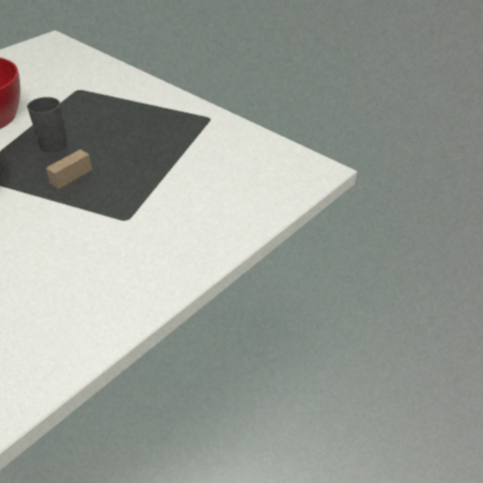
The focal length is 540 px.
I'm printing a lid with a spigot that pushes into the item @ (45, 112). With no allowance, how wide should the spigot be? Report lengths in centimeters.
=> 5.0 cm.
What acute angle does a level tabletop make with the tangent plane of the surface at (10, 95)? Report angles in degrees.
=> 81 degrees.
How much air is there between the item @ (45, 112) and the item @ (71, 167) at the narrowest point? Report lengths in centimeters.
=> 6.3 cm.
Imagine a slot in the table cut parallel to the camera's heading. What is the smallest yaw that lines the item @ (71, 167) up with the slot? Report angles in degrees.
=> 37 degrees.
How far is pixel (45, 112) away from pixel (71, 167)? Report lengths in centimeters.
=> 10.4 cm.
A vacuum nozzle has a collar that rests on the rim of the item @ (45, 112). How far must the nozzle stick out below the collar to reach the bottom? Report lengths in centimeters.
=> 7.4 cm.
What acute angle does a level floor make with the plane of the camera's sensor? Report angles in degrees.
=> 47 degrees.
